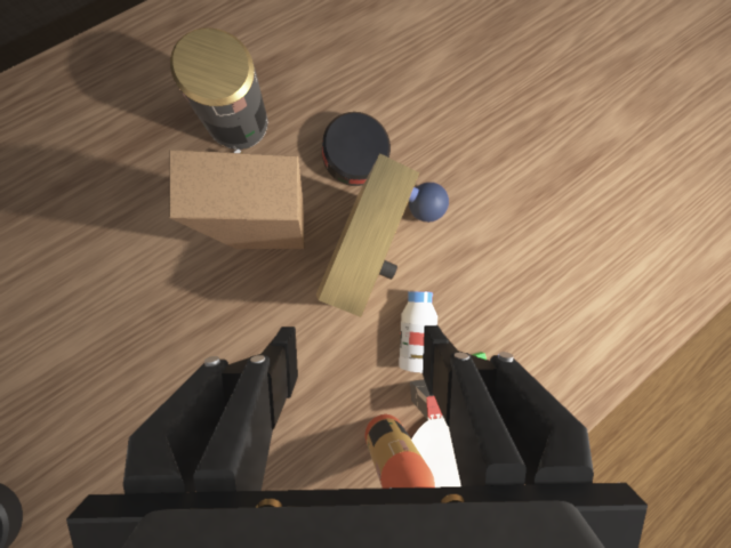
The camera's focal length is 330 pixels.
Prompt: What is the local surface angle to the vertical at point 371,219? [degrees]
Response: 90

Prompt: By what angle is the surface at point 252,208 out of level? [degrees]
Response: 0

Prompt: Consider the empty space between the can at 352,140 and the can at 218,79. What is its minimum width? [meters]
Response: 0.07

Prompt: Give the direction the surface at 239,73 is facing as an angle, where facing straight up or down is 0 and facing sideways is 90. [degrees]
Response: 0

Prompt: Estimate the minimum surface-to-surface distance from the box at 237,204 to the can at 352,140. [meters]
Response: 0.06

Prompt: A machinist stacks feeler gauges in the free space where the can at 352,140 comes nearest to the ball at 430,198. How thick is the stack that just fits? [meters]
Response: 0.05

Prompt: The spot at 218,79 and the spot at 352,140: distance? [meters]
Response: 0.15

